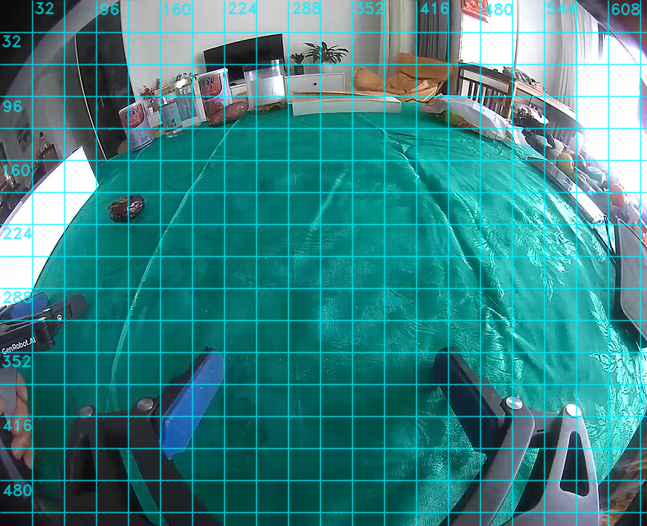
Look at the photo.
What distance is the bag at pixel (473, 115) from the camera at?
Its depth is about 12.6 in.
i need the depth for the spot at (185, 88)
Roughly 13.7 in.
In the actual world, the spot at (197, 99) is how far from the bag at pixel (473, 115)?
I get 22.6 in.
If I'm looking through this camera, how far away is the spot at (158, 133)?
Depth: 17.5 in.
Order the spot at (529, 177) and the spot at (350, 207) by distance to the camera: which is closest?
The nearer one is the spot at (350, 207).
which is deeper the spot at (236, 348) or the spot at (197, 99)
I think the spot at (197, 99).
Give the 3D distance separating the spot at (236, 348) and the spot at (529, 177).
Just about 15.8 in.
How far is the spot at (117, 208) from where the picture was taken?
Estimated at 7.4 in.
